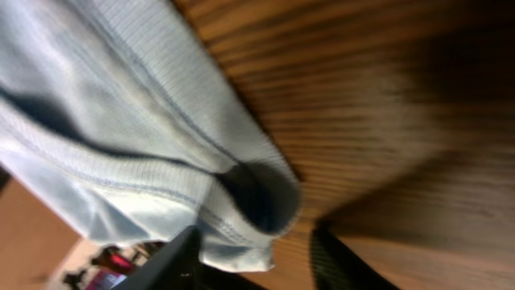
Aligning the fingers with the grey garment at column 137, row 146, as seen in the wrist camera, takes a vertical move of 4.1 centimeters up.
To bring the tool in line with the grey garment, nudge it left.
